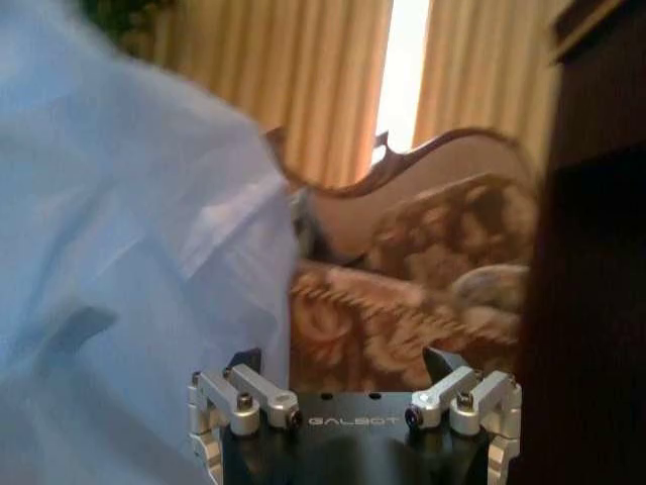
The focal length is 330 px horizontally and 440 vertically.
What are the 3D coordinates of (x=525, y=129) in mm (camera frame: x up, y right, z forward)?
(617, 1372, 2258)

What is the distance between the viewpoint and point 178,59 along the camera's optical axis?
92.83 inches

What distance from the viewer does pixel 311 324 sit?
0.76 metres

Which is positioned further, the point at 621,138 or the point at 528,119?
the point at 528,119

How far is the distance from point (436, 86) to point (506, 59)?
1.605ft

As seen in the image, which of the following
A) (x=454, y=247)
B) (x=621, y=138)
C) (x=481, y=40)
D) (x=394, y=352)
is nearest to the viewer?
(x=621, y=138)

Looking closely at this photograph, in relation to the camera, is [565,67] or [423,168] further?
[423,168]

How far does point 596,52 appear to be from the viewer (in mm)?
394

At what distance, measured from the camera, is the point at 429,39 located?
7.373ft

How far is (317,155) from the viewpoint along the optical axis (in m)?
2.33

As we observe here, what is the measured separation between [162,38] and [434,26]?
1929 mm

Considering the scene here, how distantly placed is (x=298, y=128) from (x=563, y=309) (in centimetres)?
213.7

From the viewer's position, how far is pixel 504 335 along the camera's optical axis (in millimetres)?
764

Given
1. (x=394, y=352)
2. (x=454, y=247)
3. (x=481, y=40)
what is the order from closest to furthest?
(x=394, y=352) → (x=454, y=247) → (x=481, y=40)

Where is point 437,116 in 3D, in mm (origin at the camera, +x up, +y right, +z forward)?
(685, 766, 2266)

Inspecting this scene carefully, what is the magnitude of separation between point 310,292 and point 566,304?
507 millimetres

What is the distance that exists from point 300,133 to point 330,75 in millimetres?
367

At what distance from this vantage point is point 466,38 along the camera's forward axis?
223.5 centimetres

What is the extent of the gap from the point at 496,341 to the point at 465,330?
7.0 centimetres

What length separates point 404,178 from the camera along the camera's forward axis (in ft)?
5.68

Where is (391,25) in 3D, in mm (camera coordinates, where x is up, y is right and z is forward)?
(1169, 450, 2288)

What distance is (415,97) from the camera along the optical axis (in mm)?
2278

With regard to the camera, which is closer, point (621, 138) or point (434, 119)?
point (621, 138)
